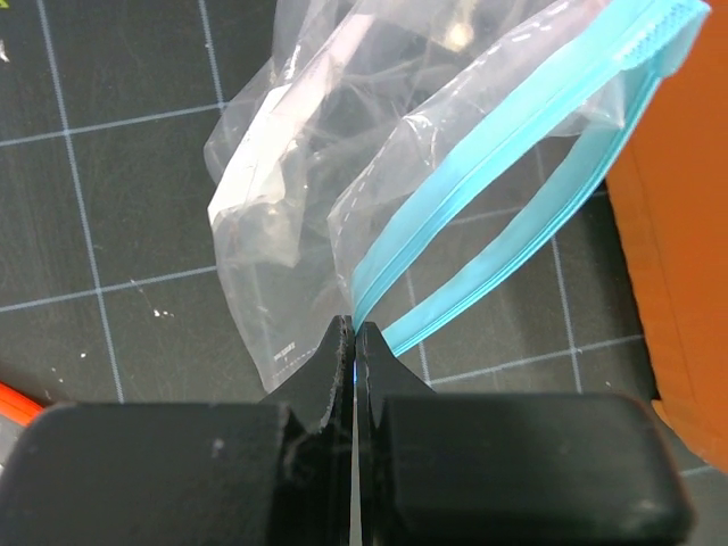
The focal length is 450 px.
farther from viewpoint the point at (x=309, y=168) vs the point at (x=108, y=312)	The point at (x=108, y=312).
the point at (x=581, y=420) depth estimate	3 cm.
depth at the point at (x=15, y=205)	29 cm.
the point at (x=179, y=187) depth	30 cm.
